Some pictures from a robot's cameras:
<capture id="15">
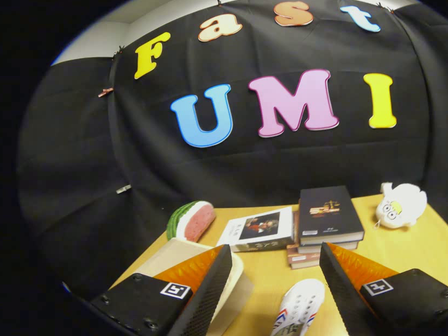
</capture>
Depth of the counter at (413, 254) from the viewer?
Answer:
It's roughly 0.207 m from the lens.
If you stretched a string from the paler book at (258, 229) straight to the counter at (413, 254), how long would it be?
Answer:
About 0.510 m.
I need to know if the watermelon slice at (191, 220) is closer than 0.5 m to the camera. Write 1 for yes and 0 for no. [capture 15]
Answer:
0
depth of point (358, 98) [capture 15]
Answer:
About 0.576 m from the camera.
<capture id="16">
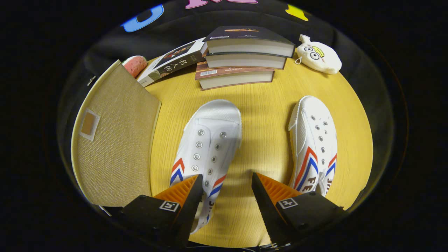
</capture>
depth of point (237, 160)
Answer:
Around 0.175 m.
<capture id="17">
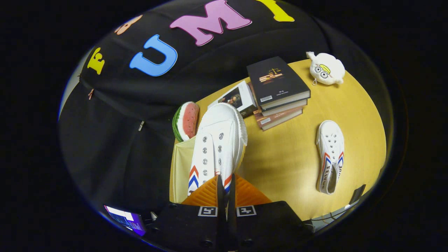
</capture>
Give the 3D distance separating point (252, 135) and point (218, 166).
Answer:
About 0.325 m.
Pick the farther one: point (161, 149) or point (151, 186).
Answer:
Point (161, 149) is the more distant one.
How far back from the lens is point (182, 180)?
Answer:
Point (182, 180) sits about 0.352 m away.
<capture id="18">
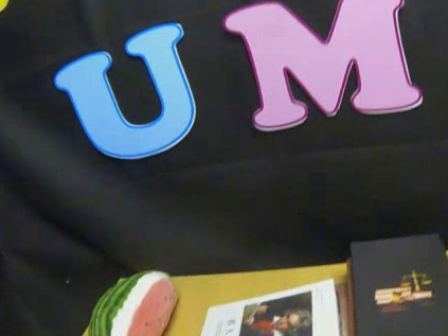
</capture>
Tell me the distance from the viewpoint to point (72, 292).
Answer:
Estimated at 1.018 m.
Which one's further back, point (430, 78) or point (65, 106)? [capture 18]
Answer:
Farther: point (65, 106)
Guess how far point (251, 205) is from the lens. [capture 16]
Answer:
Maybe 0.138 m.
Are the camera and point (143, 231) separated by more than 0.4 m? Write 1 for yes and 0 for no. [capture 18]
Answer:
1
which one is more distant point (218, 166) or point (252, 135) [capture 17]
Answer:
It's point (252, 135).
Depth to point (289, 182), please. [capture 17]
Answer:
0.281 m or so.
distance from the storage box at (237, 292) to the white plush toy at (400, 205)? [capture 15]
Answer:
They're about 0.557 m apart.
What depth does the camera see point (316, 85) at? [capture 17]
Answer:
It's 0.343 m away.
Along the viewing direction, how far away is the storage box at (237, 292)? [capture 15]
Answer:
Close to 0.297 m.
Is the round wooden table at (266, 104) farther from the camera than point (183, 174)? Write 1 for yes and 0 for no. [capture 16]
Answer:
1
